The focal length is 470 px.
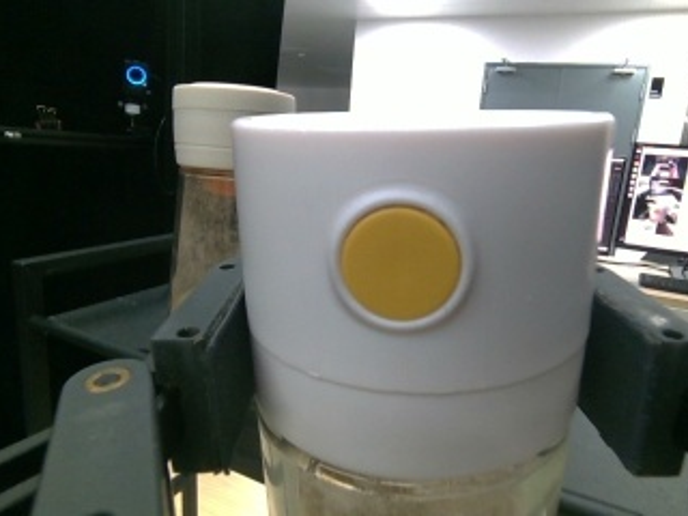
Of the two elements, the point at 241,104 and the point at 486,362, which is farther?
the point at 241,104

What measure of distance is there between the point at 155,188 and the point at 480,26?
8.507 ft

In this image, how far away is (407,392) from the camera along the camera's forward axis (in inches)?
2.21

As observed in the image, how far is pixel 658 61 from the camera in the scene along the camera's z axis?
105.44 inches

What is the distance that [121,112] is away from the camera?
1.434 meters

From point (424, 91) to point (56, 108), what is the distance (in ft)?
8.687

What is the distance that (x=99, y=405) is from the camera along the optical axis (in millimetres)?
62

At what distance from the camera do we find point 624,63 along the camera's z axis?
2.748 metres

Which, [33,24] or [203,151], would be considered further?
[33,24]

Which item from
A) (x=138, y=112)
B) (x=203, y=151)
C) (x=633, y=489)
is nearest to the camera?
(x=633, y=489)

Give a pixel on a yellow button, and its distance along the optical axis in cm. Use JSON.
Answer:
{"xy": [416, 282], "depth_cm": 5.2}

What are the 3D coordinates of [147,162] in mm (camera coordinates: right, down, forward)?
(-627, -306, 1522)

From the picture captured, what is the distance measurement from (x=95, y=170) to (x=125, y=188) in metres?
0.114

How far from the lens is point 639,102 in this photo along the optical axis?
8.919ft

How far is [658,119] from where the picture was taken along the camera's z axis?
2687mm

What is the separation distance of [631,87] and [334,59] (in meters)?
2.131

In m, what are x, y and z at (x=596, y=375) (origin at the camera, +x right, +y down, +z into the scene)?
(0.044, 0.020, 0.079)

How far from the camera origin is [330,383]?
2.36 inches
